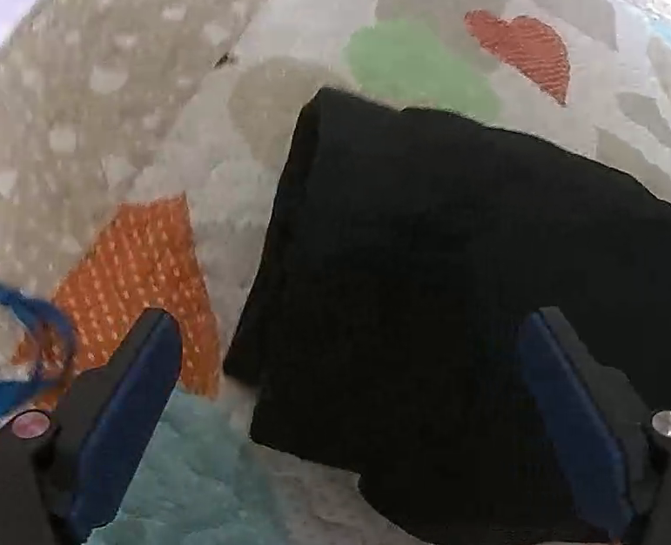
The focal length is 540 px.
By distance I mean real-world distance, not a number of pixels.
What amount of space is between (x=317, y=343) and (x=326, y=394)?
0.054 feet

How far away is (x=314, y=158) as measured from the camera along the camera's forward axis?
0.181 meters

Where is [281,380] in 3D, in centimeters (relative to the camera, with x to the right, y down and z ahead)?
(-1.6, 3.3, 16.3)

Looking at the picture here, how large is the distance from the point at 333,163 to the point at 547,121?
7.52 inches

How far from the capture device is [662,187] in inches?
12.74

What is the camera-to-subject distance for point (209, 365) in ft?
0.580

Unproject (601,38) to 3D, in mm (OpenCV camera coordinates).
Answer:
(233, -194, 390)

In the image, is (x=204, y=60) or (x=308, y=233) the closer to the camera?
(x=308, y=233)

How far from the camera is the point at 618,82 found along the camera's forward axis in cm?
36.8

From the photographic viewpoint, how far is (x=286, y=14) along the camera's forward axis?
26.7cm

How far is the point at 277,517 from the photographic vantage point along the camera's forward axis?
16.2cm

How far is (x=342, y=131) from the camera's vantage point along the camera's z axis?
0.188 m

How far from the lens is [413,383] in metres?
0.167

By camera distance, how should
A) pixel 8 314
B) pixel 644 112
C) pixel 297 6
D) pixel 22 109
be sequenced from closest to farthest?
1. pixel 8 314
2. pixel 22 109
3. pixel 297 6
4. pixel 644 112

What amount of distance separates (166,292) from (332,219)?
0.210 ft

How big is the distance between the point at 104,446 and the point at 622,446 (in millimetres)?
80

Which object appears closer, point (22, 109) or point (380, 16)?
point (22, 109)

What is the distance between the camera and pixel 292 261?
171 millimetres

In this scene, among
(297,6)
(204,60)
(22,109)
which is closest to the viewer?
(22,109)

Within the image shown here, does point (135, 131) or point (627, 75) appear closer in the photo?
point (135, 131)

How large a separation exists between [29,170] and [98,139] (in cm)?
3.2

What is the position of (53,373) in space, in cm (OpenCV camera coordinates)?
(-8.8, 3.6, 15.2)

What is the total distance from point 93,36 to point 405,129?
0.499 ft
